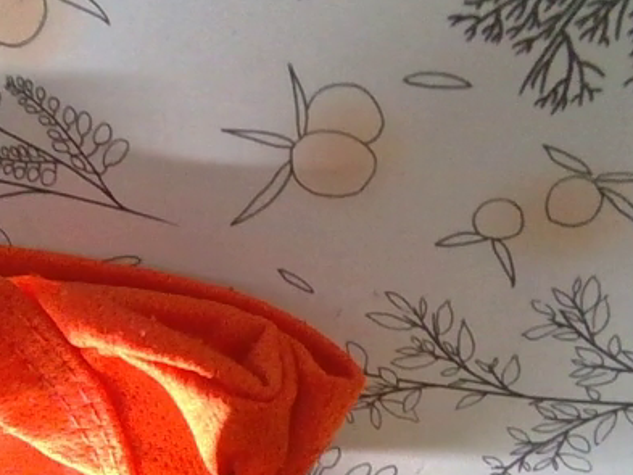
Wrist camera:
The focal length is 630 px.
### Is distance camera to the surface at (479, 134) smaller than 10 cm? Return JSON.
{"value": true}

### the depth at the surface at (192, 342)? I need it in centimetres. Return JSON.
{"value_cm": 8.7}

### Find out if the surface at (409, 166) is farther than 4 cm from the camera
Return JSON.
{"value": true}

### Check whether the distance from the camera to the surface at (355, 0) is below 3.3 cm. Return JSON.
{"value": false}

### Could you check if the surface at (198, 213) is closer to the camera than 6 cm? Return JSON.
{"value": false}

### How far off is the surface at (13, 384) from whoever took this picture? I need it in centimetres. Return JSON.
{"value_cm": 8.7}

